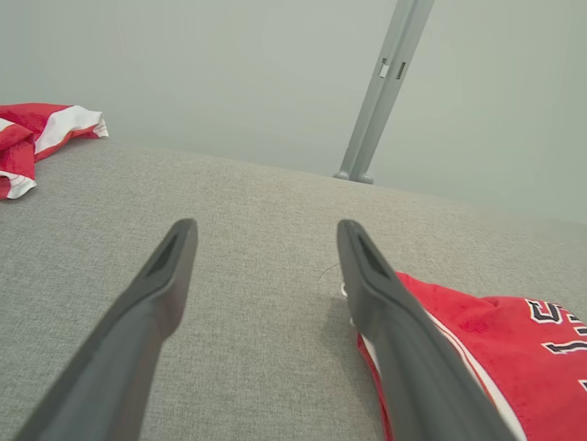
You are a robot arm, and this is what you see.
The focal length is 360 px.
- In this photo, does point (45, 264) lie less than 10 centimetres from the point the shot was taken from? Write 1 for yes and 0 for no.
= 0
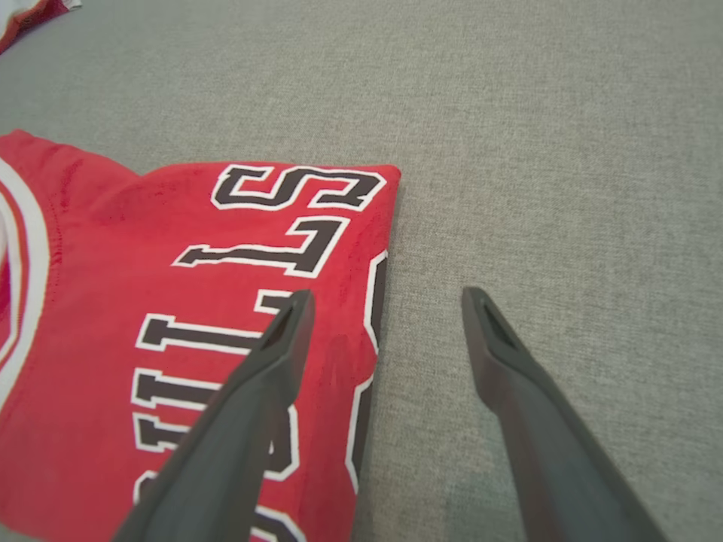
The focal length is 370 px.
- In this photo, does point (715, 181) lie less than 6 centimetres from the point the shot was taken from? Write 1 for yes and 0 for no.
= 0
